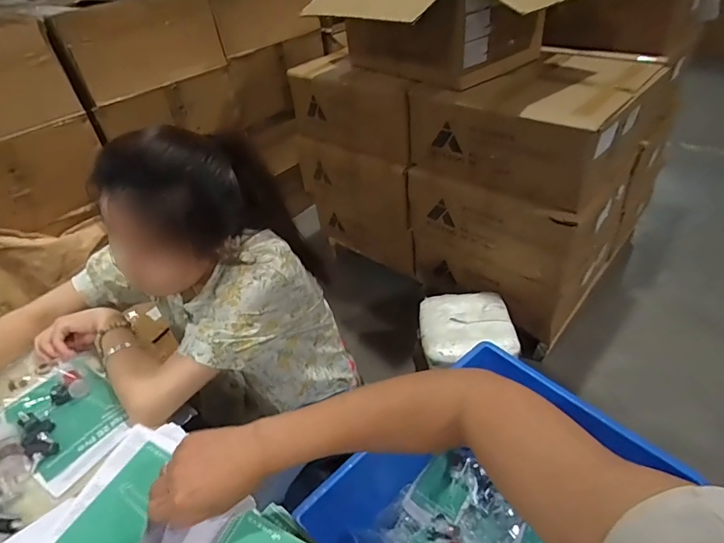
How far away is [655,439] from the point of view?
1379 millimetres

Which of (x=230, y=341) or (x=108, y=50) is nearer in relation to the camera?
(x=230, y=341)

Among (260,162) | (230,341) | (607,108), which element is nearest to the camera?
(230,341)

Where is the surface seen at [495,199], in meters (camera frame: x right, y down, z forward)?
(0.365, -0.197, 1.200)

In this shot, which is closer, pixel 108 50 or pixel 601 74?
pixel 601 74

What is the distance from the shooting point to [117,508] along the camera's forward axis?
46.4 centimetres

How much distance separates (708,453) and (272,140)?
6.094ft

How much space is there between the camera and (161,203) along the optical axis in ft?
1.774

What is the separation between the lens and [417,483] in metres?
1.141

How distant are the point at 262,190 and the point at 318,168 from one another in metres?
0.951

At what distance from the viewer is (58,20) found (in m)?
1.253

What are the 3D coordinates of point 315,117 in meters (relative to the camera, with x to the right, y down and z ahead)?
(-0.163, -0.542, 1.541)

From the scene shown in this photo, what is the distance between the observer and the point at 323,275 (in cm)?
202.1

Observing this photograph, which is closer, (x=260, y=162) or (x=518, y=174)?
(x=260, y=162)

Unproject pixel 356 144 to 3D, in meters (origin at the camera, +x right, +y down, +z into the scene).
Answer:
(-0.019, -0.424, 1.461)

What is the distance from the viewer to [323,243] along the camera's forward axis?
1936mm

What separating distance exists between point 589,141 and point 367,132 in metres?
0.677

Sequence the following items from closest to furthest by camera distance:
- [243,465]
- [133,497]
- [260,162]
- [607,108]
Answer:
[243,465] < [133,497] < [260,162] < [607,108]

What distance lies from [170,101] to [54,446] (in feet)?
4.331

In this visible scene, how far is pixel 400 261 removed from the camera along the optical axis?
1.640 m

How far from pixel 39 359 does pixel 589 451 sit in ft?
2.507

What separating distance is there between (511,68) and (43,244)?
1.368 m

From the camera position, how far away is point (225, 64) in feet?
5.477
